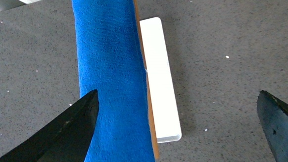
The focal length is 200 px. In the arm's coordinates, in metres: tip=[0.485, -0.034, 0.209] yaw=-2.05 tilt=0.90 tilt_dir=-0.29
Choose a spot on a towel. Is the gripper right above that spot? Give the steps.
Towel: at (106, 68)
Where the gripper would land: (195, 121)
Offset right in the picture ≈ -0.098 m
Offset up in the picture ≈ 0.055 m
Picture right, in the arm's axes = (cos(yaw), sin(yaw)) = (cos(-2.05), sin(-2.05)) = (-0.461, -0.887)
Picture up, in the arm's axes = (-sin(yaw), cos(yaw)) = (0.887, -0.461)
Move = offset right * picture right + offset up * picture up = -0.098 * (-0.461, -0.887) + 0.055 * (0.887, -0.461) = (0.094, 0.062) m
Target = tip + move = (0.485, -0.034) + (0.094, 0.062) = (0.579, 0.028) m
Length of the move = sqrt(0.094^2 + 0.062^2) = 0.113 m
Lined up (within 0.02 m)? 0.113 >= 0.02, so no
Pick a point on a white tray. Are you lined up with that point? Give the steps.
White tray: at (161, 79)
Where the gripper would land: (195, 121)
Offset right in the picture ≈ -0.062 m
Offset up in the picture ≈ 0.080 m
Picture right, in the arm's axes = (cos(yaw), sin(yaw)) = (cos(-2.05), sin(-2.05)) = (-0.461, -0.887)
Picture up, in the arm's axes = (-sin(yaw), cos(yaw)) = (0.887, -0.461)
Move = offset right * picture right + offset up * picture up = -0.062 * (-0.461, -0.887) + 0.080 * (0.887, -0.461) = (0.100, 0.018) m
Target = tip + move = (0.485, -0.034) + (0.100, 0.018) = (0.585, -0.016) m
Length of the move = sqrt(0.100^2 + 0.018^2) = 0.102 m
Lined up (within 0.02 m)? 0.102 >= 0.02, so no
